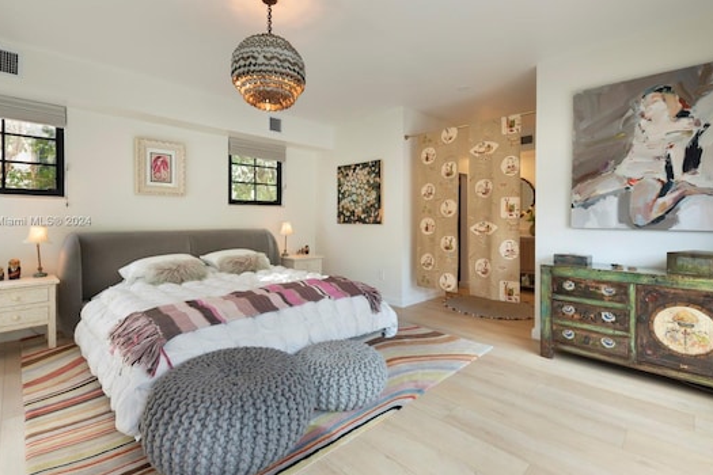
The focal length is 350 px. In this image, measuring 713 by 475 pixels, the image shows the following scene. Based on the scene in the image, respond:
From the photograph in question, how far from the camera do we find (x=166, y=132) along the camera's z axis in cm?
389

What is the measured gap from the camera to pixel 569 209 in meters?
3.03

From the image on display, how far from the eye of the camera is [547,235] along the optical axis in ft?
10.3

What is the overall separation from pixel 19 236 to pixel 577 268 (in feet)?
15.7

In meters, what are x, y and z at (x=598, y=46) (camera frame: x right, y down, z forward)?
(1.98, -1.57, 2.80)

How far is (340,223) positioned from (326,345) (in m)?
2.90

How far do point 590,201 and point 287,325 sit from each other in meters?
2.62

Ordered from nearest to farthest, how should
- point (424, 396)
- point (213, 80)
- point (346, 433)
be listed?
point (346, 433)
point (424, 396)
point (213, 80)

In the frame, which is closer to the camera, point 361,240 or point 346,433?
point 346,433

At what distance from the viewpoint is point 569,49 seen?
113 inches

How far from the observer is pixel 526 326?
3.69 m

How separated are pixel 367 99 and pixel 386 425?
132 inches

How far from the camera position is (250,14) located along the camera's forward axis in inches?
90.0

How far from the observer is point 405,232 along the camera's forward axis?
445 centimetres

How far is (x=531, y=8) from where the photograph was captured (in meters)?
2.29

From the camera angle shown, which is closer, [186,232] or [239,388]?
[239,388]

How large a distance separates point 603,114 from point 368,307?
2.50m

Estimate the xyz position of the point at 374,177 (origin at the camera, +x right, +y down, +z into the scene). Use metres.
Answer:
(0.23, -0.82, 4.60)

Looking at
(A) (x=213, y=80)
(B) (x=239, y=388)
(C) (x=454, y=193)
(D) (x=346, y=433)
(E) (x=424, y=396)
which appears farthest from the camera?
(C) (x=454, y=193)

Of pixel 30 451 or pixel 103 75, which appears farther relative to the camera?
pixel 103 75

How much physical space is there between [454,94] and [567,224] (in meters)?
1.87

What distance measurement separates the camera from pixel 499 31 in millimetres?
2574

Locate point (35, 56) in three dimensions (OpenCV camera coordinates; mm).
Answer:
(-2686, -1522, 2783)
